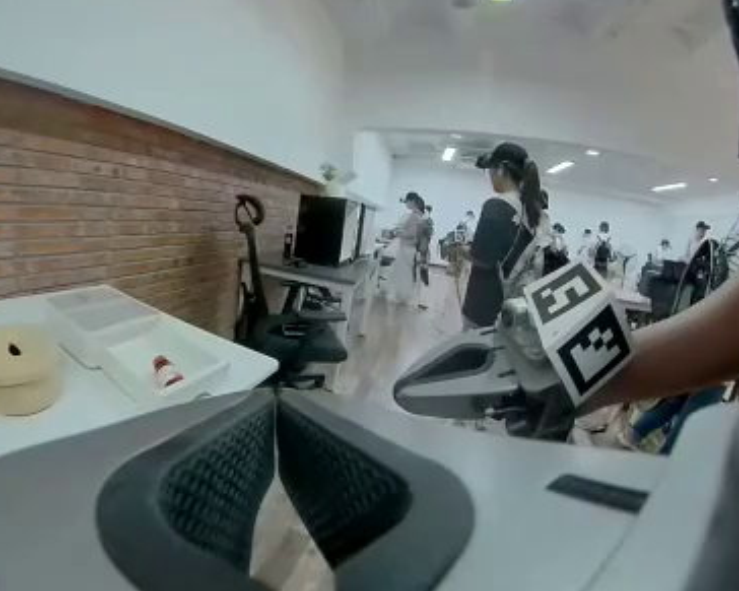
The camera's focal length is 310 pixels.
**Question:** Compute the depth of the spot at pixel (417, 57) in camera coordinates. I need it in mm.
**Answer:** About 2784 mm.

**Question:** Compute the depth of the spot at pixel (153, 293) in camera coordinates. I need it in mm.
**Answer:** About 1224 mm.

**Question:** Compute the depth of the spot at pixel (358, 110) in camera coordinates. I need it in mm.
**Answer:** About 3023 mm.

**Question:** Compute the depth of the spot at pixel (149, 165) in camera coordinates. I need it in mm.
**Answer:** About 1006 mm.

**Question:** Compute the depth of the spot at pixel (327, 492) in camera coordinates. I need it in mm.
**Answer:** About 82 mm.

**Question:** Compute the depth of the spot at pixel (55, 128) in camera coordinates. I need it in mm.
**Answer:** About 550 mm.

